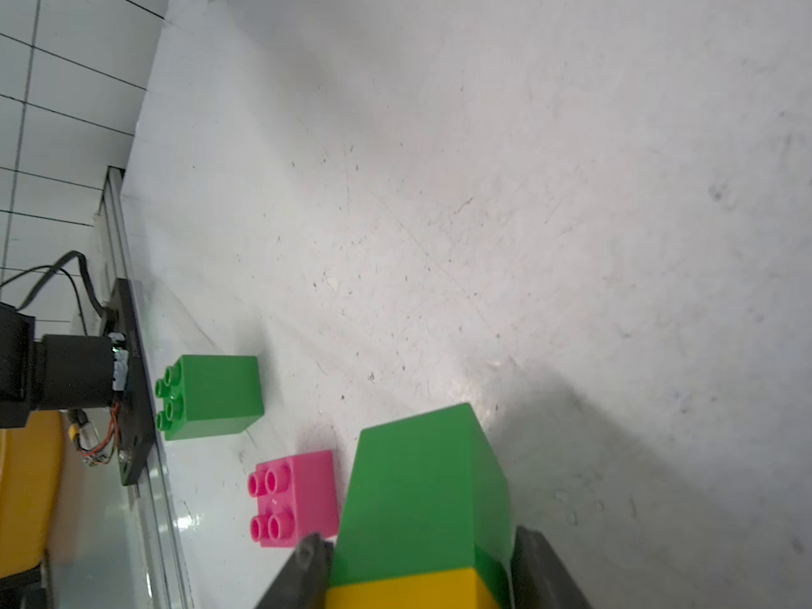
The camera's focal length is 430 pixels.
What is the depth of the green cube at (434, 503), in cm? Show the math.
Real span ≈ 3.6 cm
Opposite edges: (423, 573), (451, 407)
Span in the image = √((451 − 423)² + (573 − 407)²) = 168 px
Depth = focal length × real span ÷ span in the image = 430 × 3.6 ÷ 168 = 9.2 cm
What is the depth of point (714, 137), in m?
0.094
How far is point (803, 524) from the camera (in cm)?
8.0
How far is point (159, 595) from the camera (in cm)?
31.6
